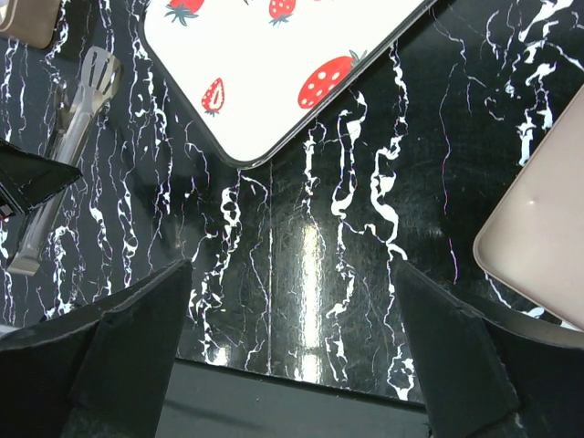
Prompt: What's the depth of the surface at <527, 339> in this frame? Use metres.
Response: Roughly 0.066m from the viewpoint.

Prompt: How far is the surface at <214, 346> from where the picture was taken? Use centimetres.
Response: Depth: 40.9cm.

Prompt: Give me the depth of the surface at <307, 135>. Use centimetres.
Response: That's 36.6cm.

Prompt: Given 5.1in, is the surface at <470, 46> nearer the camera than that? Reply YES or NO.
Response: NO

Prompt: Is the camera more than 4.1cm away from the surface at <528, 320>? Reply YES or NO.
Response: YES

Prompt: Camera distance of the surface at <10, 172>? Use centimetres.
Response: The camera is 31.8cm from the surface at <10, 172>.

